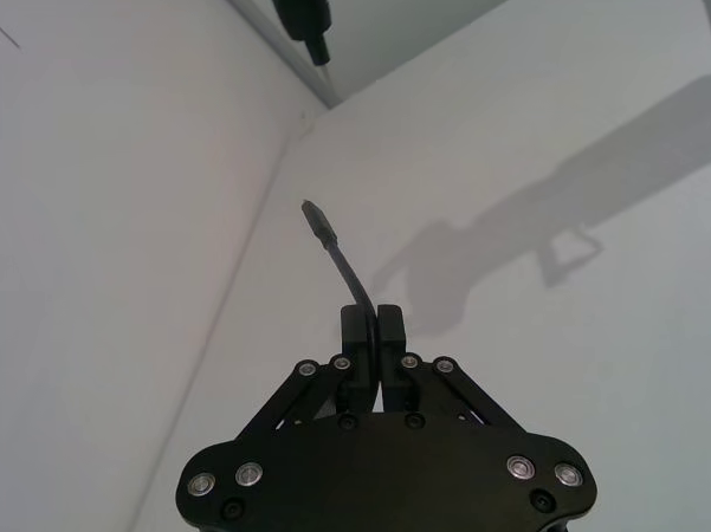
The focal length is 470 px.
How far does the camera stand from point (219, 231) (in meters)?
0.692

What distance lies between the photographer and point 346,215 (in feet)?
1.775

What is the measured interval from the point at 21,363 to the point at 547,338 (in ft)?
1.506

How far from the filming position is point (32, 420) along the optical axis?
426 mm

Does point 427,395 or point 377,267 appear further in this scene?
point 377,267

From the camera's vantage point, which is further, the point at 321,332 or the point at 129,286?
the point at 129,286

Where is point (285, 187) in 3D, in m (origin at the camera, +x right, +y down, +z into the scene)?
(-0.108, -0.121, 0.720)

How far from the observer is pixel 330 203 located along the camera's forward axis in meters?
0.582

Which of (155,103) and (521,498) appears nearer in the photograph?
(521,498)

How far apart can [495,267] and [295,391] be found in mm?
243

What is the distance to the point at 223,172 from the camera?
73.0 centimetres

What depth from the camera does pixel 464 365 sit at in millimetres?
315

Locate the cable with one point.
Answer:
(344, 263)

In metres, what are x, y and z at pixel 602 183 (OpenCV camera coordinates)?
(0.175, -0.058, 0.328)

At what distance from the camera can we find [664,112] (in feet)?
1.085

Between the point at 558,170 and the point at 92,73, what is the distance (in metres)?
0.563

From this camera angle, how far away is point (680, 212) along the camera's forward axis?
11.05 inches

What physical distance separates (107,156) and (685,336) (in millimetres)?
611
